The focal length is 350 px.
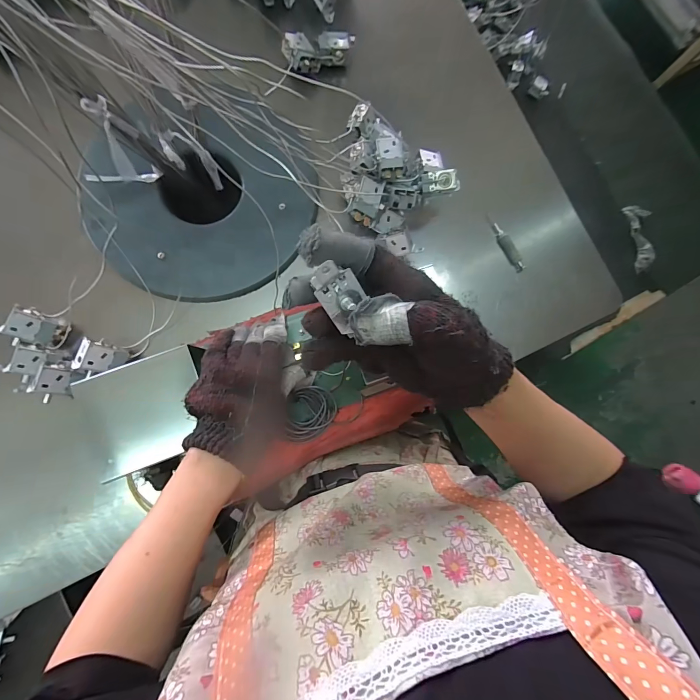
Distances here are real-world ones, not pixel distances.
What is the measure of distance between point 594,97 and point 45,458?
136.3 cm

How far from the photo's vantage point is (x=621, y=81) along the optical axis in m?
0.796

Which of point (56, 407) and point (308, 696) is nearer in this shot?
point (308, 696)

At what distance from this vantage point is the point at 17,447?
0.565 metres

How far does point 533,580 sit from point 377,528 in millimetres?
106

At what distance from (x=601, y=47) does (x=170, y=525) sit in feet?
3.950

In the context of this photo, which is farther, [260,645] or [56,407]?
[56,407]

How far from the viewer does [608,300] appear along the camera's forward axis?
1.754ft

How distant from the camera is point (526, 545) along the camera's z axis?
22.6cm

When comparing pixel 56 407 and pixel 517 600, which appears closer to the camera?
pixel 517 600

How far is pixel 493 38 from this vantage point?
860 millimetres

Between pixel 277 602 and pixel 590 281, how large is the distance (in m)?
0.564

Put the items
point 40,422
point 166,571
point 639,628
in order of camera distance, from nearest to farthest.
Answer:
point 639,628 < point 166,571 < point 40,422

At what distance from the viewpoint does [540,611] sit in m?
0.190

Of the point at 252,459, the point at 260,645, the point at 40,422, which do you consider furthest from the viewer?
the point at 40,422

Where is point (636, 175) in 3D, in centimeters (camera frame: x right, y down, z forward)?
(66.7, -40.6, 82.1)

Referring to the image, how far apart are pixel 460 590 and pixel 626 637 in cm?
7.8

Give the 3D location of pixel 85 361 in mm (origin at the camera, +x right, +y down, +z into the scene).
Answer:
(-308, 13, 411)

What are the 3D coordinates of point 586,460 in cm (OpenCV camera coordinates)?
(21.3, 10.0, 31.9)

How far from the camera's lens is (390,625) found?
193 millimetres

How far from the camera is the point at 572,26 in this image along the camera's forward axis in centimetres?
80.3

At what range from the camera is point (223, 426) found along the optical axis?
0.331 m

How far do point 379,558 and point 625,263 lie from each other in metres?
0.962
